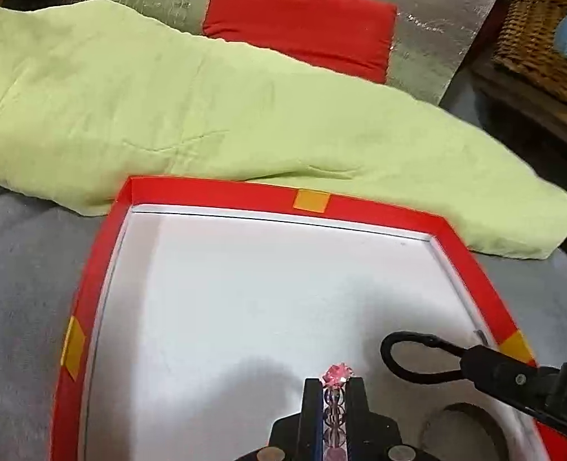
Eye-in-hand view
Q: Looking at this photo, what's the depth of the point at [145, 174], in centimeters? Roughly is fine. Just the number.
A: 23
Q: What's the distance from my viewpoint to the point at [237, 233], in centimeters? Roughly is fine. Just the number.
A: 24
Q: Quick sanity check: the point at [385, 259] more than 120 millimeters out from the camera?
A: yes
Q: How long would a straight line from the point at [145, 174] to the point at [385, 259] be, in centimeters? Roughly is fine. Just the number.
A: 19
